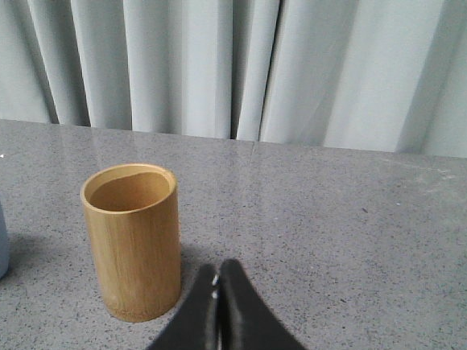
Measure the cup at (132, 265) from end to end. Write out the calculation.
Actual size ≈ 14.6 cm
Endpoints: (127, 164), (135, 321)
Size in pixels = √((135 − 127)² + (321 − 164)²) = 157 px
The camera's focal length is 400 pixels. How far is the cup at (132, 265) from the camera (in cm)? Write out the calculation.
Distance = focal length × actual size / size in pixels = 400 × 14.6 / 157 = 37.2 cm
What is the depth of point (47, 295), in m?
0.402
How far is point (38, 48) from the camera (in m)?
0.713
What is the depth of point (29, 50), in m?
0.717
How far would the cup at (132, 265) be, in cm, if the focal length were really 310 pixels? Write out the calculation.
Distance = focal length × actual size / size in pixels = 310 × 14.6 / 157 = 28.8 cm
